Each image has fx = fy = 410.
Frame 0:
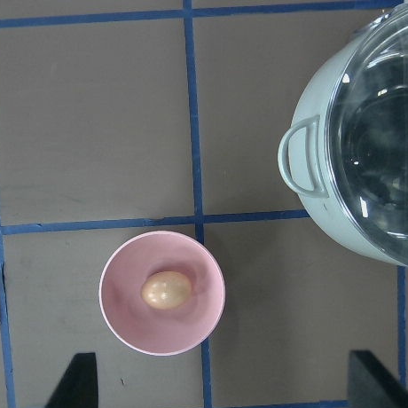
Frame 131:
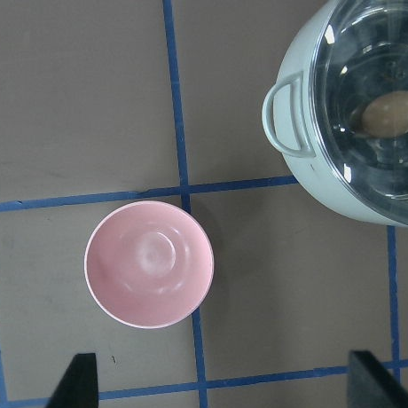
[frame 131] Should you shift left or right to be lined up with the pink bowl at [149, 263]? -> left
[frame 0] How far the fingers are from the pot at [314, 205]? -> approx. 28.1 centimetres
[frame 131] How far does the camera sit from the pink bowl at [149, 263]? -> approx. 47.0 centimetres
